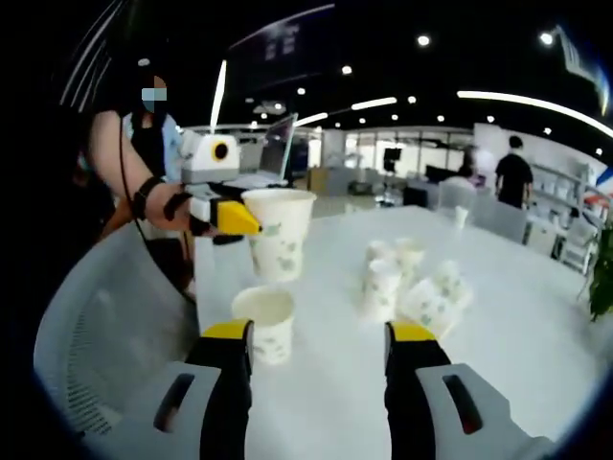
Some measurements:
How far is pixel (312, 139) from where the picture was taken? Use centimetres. About 525.5 centimetres.
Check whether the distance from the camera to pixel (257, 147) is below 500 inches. yes
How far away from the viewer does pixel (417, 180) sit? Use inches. Pixel (417, 180) sits about 164.2 inches away.
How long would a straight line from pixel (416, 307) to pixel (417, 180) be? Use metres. roughly 4.660 metres
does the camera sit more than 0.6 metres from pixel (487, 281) no
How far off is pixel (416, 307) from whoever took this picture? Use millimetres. It's about 260 millimetres away.
